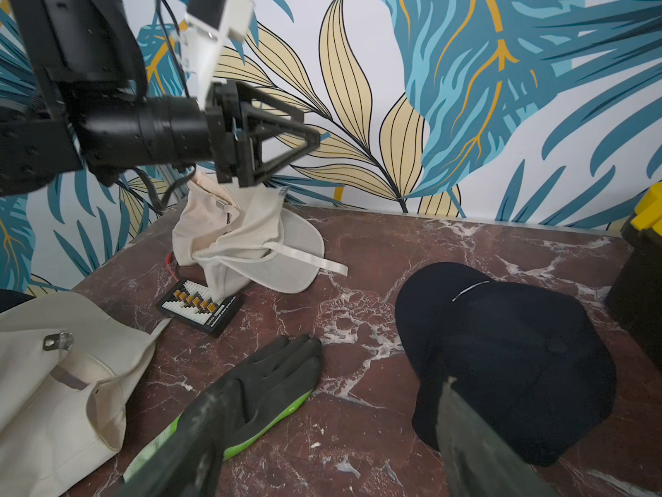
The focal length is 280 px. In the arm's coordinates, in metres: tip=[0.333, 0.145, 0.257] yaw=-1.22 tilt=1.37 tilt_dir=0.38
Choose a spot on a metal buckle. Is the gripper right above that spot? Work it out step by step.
Metal buckle: pixel (57, 341)
Going straight down, the gripper lands: below the picture
Error right in the picture ≈ -0.358 m
Error up in the picture ≈ 0.151 m
Picture right, in the arm's axes = (cos(yaw), sin(yaw)) = (cos(-1.22), sin(-1.22)) = (0.344, -0.939)
Picture up, in the arm's axes = (-sin(yaw), cos(yaw)) = (0.939, 0.344)
Move = error right · picture right + error up · picture up = -0.358 · (0.344, -0.939) + 0.151 · (0.939, 0.344) = (0.019, 0.388) m
Goal = tip + move = (0.333, 0.145) + (0.019, 0.388) = (0.352, 0.533) m
Length of the move = √(0.019² + 0.388²) = 0.388 m
Lined up (within 0.02 m)? 0.388 ≥ 0.02, so no
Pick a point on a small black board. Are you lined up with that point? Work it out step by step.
Small black board: pixel (201, 305)
Going straight down, the gripper lands: below the picture
Error right in the picture ≈ -0.256 m
Error up in the picture ≈ 0.260 m
Picture right, in the arm's axes = (cos(yaw), sin(yaw)) = (cos(-1.22), sin(-1.22)) = (0.344, -0.939)
Picture up, in the arm's axes = (-sin(yaw), cos(yaw)) = (0.939, 0.344)
Move = error right · picture right + error up · picture up = -0.256 · (0.344, -0.939) + 0.260 · (0.939, 0.344) = (0.156, 0.330) m
Goal = tip + move = (0.333, 0.145) + (0.156, 0.330) = (0.489, 0.475) m
Length of the move = √(0.156² + 0.330²) = 0.365 m
Lined up (within 0.02 m)? 0.365 ≥ 0.02, so no
